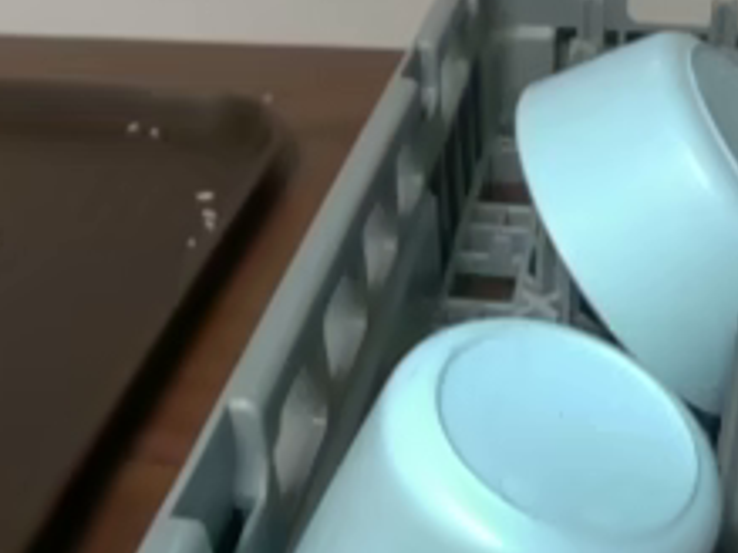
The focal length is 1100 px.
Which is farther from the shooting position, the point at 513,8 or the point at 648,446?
the point at 513,8

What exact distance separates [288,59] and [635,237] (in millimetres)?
375

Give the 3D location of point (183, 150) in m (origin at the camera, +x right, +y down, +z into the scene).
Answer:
(-0.086, -0.061, 0.530)

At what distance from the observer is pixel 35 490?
349 mm

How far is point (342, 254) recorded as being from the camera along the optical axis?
0.904 ft

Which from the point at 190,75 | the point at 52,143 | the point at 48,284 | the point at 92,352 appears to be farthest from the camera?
the point at 190,75

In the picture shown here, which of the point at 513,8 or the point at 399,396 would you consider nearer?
the point at 399,396

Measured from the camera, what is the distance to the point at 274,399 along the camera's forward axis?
0.233m

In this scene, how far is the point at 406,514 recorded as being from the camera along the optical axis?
0.165 metres

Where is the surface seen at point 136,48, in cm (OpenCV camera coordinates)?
(-13.2, -13.2, 64.2)

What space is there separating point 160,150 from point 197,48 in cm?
12.8

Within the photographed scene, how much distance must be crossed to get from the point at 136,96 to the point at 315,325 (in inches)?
13.31

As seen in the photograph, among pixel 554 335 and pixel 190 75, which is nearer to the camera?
pixel 554 335

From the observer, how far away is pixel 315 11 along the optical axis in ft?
2.044

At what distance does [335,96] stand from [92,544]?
0.306 meters

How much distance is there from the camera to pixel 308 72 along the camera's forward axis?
0.604m

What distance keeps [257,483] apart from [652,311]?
0.374 ft

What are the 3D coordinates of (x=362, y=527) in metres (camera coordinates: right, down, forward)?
(0.000, 0.039, 0.174)

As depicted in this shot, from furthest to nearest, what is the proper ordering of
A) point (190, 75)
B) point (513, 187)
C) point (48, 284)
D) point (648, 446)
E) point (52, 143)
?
point (190, 75) > point (52, 143) > point (513, 187) > point (48, 284) > point (648, 446)

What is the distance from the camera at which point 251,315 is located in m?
0.422

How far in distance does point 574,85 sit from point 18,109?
35.3cm

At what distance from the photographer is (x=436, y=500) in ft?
0.535

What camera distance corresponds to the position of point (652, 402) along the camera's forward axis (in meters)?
0.183
